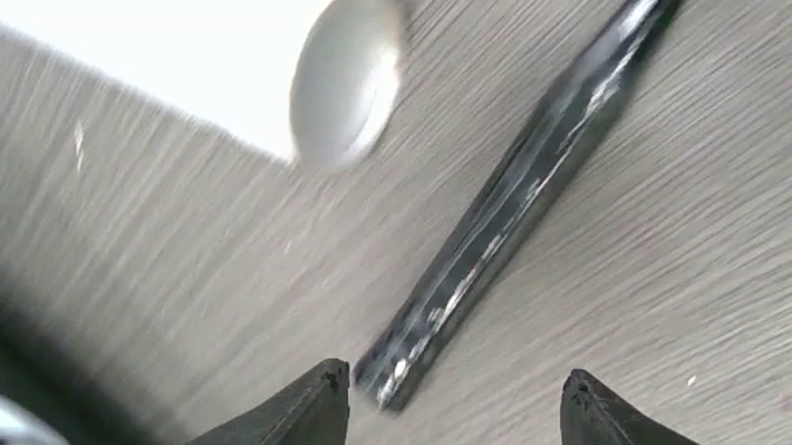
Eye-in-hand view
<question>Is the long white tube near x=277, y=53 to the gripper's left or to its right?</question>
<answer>left</answer>
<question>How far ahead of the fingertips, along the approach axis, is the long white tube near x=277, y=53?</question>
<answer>10.1 centimetres</answer>
